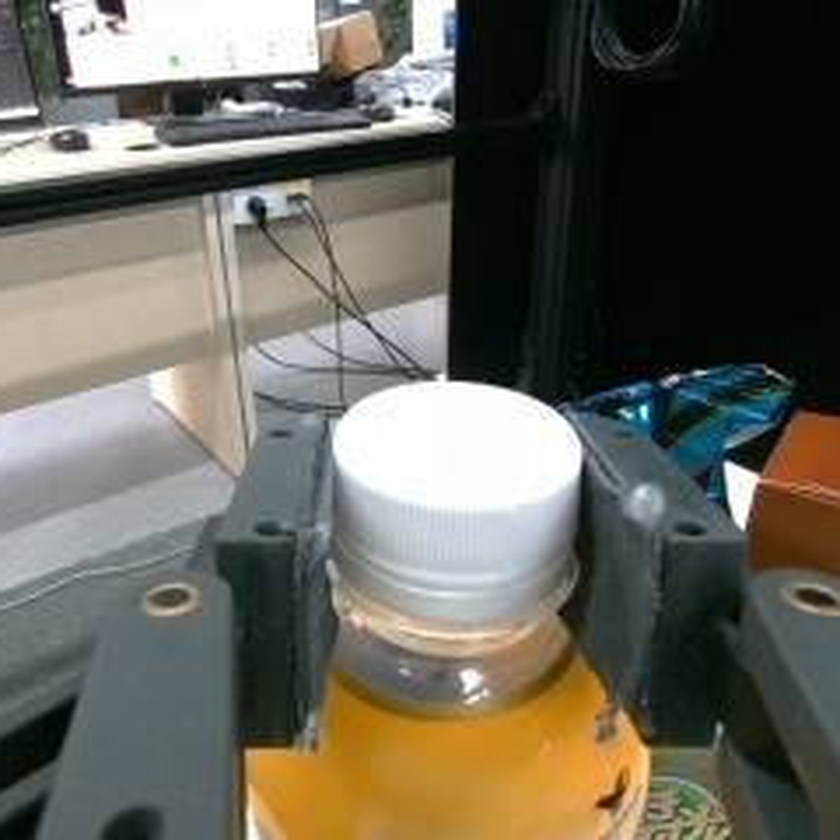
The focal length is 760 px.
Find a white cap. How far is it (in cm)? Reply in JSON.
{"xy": [453, 449], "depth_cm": 8.7}
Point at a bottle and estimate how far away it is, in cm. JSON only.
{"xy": [481, 743], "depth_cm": 8.0}
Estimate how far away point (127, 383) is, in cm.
216.7
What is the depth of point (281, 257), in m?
1.57
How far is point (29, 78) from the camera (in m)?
1.53
